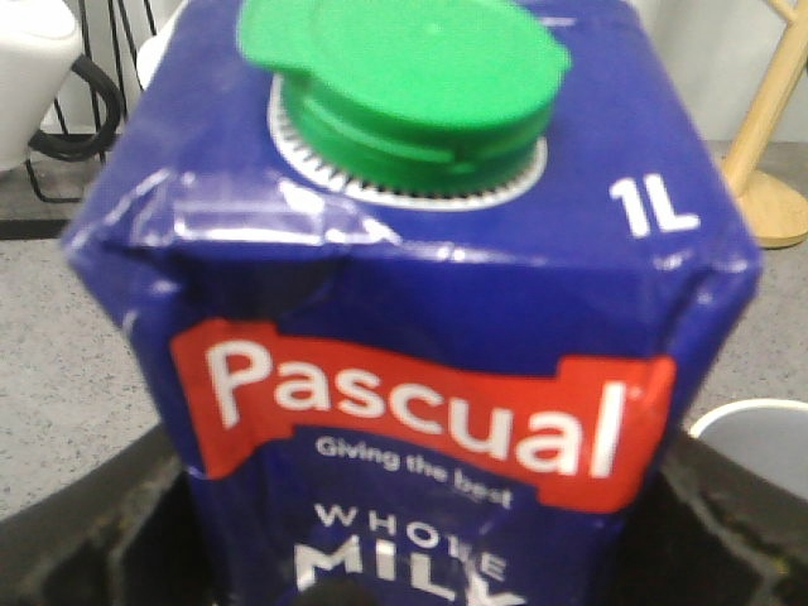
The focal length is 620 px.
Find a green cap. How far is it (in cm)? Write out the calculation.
Pixel: (422, 95)
Edges: (283, 97), (554, 97)
Span in pixels = 554 - 283 = 271 px
True span ≈ 2.5 cm
Distance = focal length × true span / span in pixels = 620 × 2.5 / 271 = 5.7 cm
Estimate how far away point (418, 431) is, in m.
0.066
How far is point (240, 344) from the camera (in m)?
0.061
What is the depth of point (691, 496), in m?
0.072
